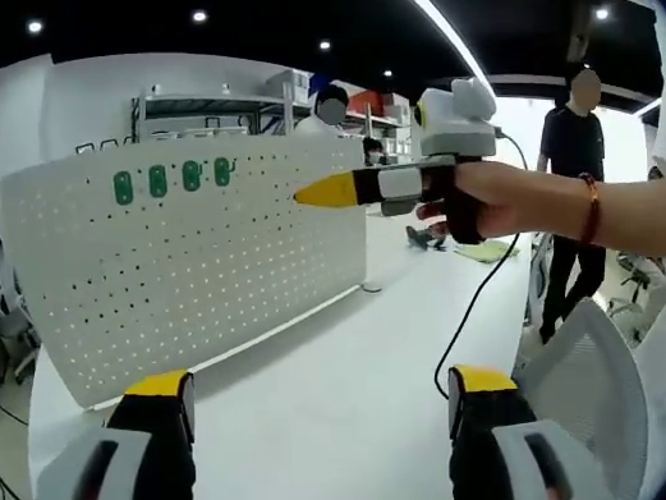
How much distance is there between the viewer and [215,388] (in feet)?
1.17

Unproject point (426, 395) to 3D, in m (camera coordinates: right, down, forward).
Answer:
(0.139, 0.212, 0.338)

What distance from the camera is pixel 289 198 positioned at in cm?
48.6

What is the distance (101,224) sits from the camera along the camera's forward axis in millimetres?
252

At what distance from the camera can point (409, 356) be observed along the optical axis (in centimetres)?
43.0

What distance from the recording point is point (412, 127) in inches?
192.07

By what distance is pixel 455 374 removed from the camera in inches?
3.80

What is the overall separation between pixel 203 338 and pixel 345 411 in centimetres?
25.6

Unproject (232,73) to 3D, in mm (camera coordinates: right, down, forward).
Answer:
(-1144, -2060, 2502)

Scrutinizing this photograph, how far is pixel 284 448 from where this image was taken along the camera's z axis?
10.35 inches

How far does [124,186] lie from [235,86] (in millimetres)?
3079

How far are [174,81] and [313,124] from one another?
1776 millimetres

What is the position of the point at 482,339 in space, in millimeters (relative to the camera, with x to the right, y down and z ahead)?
(291, 172, 446)

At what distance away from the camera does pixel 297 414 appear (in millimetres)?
319

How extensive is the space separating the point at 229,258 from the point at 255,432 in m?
0.27

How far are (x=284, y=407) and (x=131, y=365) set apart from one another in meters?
0.24

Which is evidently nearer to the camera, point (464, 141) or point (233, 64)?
point (464, 141)

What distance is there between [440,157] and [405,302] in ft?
1.53

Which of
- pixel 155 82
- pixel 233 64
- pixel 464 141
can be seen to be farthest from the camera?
pixel 233 64

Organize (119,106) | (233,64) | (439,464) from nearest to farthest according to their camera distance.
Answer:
(439,464)
(119,106)
(233,64)

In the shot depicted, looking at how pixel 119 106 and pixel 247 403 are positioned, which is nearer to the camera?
pixel 247 403

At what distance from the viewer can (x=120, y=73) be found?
1573mm

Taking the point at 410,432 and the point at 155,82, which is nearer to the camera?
the point at 410,432
